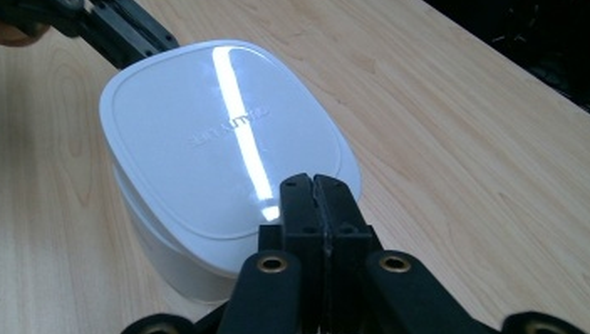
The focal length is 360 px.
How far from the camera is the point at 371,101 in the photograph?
357 mm

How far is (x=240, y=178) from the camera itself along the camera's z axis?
118 mm

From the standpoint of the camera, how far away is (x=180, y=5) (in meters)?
0.439

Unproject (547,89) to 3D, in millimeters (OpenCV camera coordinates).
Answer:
(277, -85, 414)

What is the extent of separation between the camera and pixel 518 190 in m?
0.303

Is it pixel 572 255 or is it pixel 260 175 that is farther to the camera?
pixel 572 255

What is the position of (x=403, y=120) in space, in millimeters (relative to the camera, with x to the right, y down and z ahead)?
(100, -43, 345)

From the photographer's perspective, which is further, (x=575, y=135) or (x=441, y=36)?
(x=441, y=36)

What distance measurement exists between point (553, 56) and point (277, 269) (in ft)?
7.145

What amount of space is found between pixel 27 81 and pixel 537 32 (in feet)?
6.449

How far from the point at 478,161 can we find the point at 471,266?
10.8 cm

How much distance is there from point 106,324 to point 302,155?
0.150 metres

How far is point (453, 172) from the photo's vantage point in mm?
307

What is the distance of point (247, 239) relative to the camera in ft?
0.331

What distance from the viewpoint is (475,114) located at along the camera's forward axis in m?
0.365

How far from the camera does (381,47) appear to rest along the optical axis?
43.1cm

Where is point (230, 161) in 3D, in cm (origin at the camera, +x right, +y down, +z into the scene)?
(-2.2, -0.2, 12.2)

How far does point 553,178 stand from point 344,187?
297 mm

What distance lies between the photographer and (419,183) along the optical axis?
11.52 inches

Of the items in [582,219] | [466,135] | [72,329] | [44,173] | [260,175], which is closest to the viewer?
[260,175]

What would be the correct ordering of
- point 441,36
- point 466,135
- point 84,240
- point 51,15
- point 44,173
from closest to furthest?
1. point 51,15
2. point 84,240
3. point 44,173
4. point 466,135
5. point 441,36

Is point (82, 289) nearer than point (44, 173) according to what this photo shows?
Yes

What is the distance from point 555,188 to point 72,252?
36.7 cm
